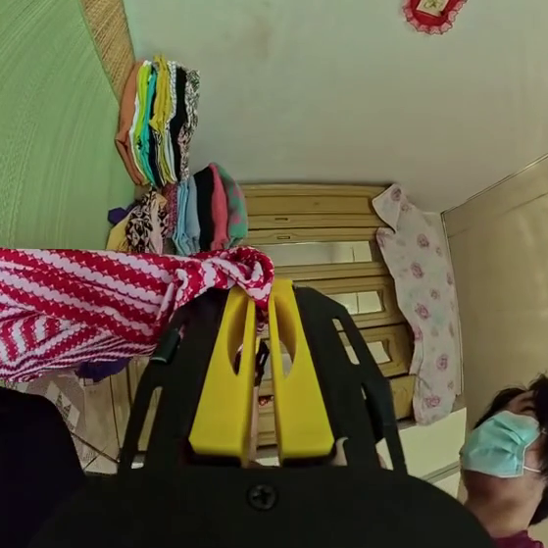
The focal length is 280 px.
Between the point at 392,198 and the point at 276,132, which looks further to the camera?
the point at 392,198

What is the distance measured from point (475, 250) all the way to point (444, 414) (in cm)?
192.0

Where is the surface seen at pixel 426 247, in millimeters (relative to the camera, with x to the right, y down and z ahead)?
(1527, -278, 2527)

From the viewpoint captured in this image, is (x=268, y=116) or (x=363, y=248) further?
(x=363, y=248)

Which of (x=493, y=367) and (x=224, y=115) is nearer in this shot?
(x=224, y=115)

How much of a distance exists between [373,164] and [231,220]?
1371mm

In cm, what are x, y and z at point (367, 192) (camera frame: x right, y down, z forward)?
(89.4, -78.5, 252.2)

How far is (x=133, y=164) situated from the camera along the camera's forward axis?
3.372 feet

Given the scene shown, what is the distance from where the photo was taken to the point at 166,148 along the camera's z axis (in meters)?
0.997

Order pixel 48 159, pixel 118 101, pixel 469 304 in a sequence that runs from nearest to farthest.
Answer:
1. pixel 48 159
2. pixel 118 101
3. pixel 469 304

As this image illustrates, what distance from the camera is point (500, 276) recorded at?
2.458 meters

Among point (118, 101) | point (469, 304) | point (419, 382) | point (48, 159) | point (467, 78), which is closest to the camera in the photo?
point (48, 159)

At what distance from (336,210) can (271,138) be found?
0.918 m

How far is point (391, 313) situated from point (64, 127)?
2.530 meters

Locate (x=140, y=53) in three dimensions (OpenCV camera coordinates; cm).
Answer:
(-60.3, -103.6, 95.7)

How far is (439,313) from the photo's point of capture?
7.716 feet

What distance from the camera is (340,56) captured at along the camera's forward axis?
1152mm

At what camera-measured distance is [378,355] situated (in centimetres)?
222.5

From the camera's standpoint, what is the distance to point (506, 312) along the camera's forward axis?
2.334 meters

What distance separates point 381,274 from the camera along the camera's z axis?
240.6 cm

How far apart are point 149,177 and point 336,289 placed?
1705 mm

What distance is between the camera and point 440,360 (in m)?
2.248

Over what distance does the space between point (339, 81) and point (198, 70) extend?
30.18 inches
